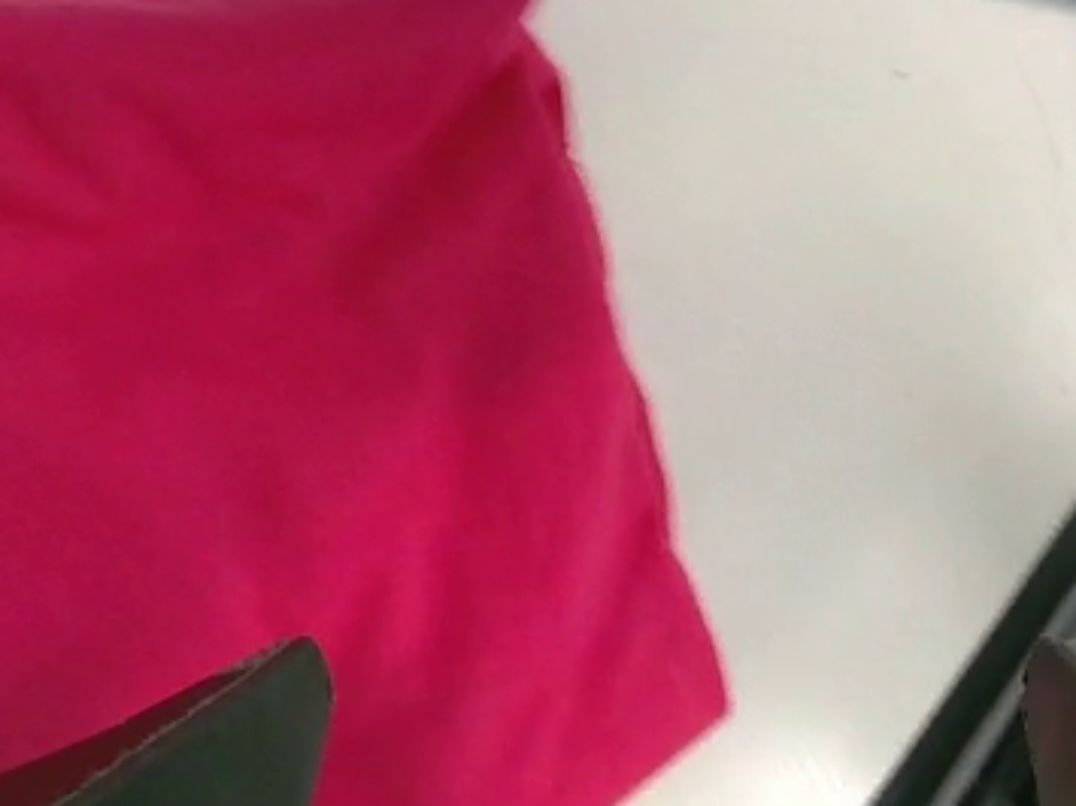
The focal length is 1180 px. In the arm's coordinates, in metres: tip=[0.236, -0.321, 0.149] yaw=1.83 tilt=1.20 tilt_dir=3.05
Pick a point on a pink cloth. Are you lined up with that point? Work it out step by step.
Pink cloth: at (162, 331)
Where the gripper would land if lowered straight down: (232, 693)
Offset right in the image: about -0.030 m
Offset up in the image: about 0.065 m
Image right, in the arm's axes = (cos(yaw), sin(yaw)) = (cos(1.83), sin(1.83)) = (-0.256, 0.967)
Image up, in the arm's axes = (-sin(yaw), cos(yaw)) = (-0.967, -0.256)
Move = offset right * image right + offset up * image up = -0.030 * (-0.256, 0.967) + 0.065 * (-0.967, -0.256) = (-0.055, -0.046) m
New position = tip + move = (0.236, -0.321) + (-0.055, -0.046) = (0.181, -0.367) m
Distance to move = sqrt((-0.055)^2 + (-0.046)^2) = 0.072 m
Lined up (within 0.02 m)? 0.072 >= 0.02, so no
